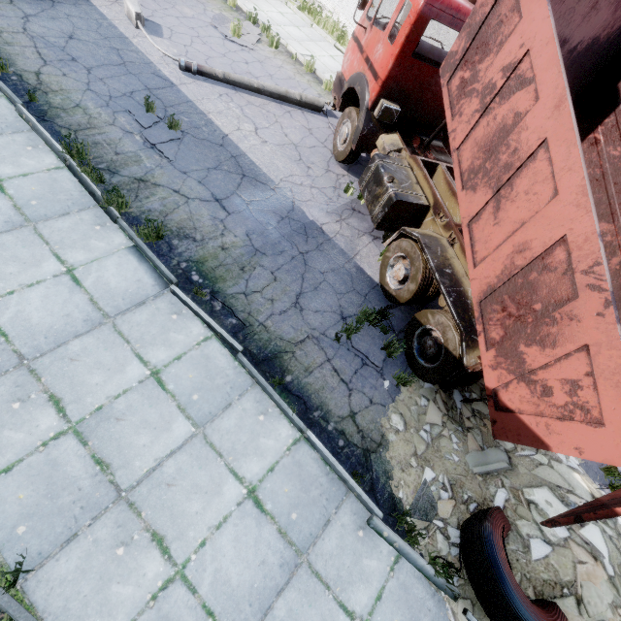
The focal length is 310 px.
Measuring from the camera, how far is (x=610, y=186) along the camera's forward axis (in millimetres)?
5285

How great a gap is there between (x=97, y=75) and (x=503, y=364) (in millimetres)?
9681

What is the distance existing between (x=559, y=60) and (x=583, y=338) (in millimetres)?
2966

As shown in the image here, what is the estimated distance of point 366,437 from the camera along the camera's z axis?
4.83 meters

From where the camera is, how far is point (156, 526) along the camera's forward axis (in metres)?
3.44

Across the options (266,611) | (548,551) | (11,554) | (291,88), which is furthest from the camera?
(291,88)

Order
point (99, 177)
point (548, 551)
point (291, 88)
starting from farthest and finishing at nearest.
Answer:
point (291, 88)
point (99, 177)
point (548, 551)

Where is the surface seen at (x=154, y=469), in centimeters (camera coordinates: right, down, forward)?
(-185, 189, 369)

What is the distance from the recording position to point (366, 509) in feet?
14.1

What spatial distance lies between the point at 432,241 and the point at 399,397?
9.21 ft

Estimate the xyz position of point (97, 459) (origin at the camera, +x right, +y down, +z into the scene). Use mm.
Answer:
(-2436, 1703, 3551)

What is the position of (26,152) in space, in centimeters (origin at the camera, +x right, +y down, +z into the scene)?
(-479, -266, 524)

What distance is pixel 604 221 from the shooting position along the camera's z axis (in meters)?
5.36

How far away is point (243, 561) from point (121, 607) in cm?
119

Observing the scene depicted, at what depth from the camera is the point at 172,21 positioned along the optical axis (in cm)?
920

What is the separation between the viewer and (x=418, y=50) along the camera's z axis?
7.61 metres

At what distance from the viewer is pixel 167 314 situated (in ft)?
15.4

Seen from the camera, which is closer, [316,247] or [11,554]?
[11,554]

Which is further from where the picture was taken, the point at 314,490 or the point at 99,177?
the point at 99,177

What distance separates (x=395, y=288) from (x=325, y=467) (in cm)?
348

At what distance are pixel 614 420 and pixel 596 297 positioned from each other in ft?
3.81

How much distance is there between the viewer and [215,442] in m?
4.05

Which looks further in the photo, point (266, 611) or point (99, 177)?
point (99, 177)
